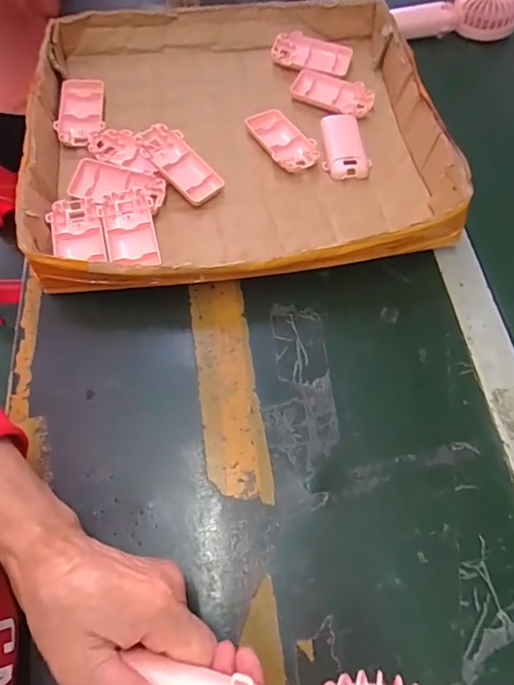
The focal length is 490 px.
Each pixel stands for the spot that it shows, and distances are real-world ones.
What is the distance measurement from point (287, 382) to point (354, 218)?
0.196 meters

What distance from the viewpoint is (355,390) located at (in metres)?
0.421

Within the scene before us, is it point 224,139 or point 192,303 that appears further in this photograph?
point 224,139

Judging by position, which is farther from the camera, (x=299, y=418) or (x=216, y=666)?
(x=299, y=418)

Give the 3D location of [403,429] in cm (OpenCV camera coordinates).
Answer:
(12.1, 7.2, 40.6)

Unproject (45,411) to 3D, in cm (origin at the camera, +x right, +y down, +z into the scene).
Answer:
(-17.1, 5.6, 39.8)

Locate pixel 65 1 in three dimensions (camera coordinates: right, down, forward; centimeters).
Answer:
(-24.7, -44.0, 63.4)

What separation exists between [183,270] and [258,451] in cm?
16.1

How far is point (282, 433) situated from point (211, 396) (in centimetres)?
6.7

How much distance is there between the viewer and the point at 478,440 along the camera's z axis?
402mm

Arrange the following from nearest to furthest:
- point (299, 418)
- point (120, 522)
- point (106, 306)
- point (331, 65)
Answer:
point (120, 522) < point (299, 418) < point (106, 306) < point (331, 65)

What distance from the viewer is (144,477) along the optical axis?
38.2 centimetres

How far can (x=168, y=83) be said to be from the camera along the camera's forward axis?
0.582 metres

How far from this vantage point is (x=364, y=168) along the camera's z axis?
525mm

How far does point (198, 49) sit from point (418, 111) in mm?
266

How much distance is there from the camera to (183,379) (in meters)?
0.419

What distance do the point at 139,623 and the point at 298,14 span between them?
0.620 m

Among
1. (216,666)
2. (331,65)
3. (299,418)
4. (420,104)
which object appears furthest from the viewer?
(331,65)

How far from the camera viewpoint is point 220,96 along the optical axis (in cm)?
57.3

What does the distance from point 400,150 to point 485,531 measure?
39.8 cm

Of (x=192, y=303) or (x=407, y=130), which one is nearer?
(x=192, y=303)

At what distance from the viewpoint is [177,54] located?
1.909ft

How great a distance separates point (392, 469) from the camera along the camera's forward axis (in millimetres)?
390
